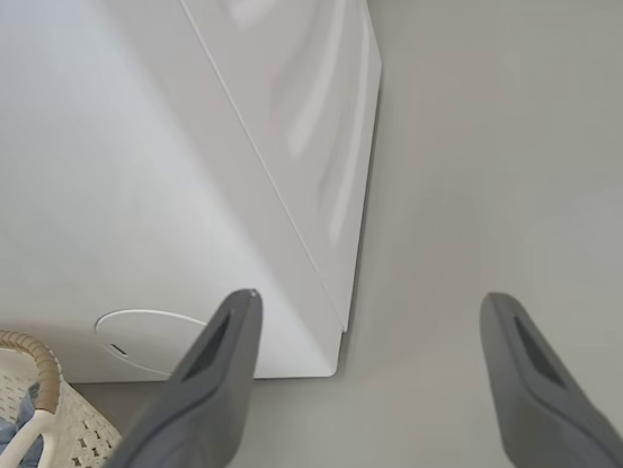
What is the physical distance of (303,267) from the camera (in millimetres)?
373

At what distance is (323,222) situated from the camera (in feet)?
1.367

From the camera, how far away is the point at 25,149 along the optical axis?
0.268 meters

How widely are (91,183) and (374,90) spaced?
407 millimetres

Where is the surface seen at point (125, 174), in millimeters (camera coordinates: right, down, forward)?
(-87, -28, 270)

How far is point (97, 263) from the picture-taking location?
337 millimetres

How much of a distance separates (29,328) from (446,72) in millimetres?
500

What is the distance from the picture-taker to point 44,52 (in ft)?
0.730

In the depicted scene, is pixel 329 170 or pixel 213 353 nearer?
pixel 213 353

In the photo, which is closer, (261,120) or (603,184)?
(261,120)

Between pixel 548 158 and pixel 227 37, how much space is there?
0.348 meters

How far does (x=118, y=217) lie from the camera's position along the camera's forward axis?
29.7 centimetres

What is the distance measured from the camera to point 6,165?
27.9cm

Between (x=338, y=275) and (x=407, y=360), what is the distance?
0.273 ft

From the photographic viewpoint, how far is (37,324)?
0.412m

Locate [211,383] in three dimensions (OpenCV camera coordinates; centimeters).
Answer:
(-1.5, 2.2, 8.6)

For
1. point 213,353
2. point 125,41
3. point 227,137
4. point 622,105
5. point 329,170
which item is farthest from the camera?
point 622,105

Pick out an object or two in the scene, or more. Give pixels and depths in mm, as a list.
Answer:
- white boxy front-loading washing machine (83,95): 236 mm
